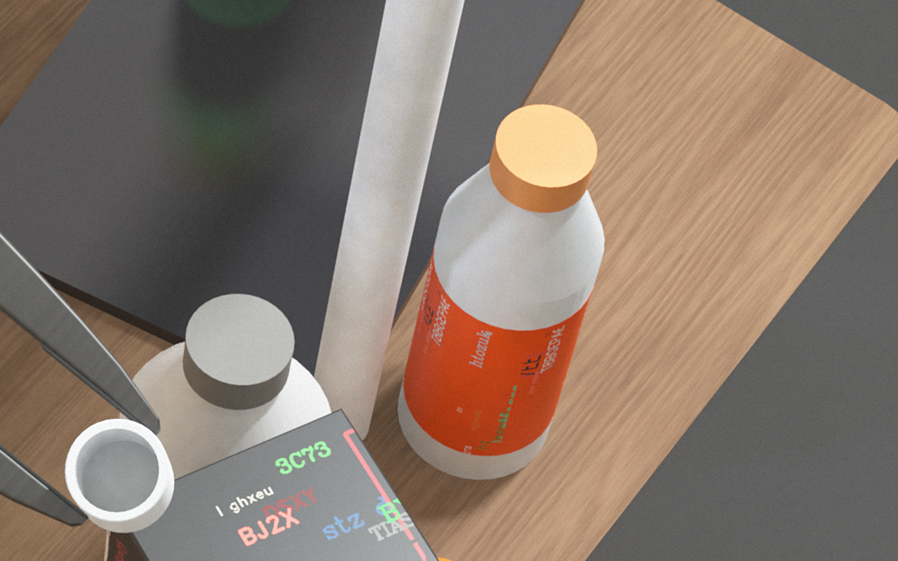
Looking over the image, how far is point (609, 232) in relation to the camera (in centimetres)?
112.4

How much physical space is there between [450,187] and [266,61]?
81mm

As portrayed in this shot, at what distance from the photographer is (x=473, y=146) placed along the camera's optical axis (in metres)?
1.129

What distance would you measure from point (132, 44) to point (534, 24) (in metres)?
0.144

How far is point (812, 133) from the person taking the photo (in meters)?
1.161

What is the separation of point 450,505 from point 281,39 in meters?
0.191

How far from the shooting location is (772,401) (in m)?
1.094

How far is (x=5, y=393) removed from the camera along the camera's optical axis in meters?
1.054

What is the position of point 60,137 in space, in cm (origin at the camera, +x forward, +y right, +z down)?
(110.7, -13.2, -4.8)

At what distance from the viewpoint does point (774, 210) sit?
113.9 cm

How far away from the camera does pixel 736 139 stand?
45.45 inches

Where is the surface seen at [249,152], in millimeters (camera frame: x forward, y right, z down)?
(1114, -68, -44)

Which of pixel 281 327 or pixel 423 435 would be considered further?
pixel 423 435

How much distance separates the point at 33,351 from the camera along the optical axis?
106.5cm

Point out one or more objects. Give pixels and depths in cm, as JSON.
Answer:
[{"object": "bottle", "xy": [504, 299], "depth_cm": 97.5}]

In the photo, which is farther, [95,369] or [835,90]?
[835,90]

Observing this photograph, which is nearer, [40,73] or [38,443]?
[38,443]

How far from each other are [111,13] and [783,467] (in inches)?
11.15
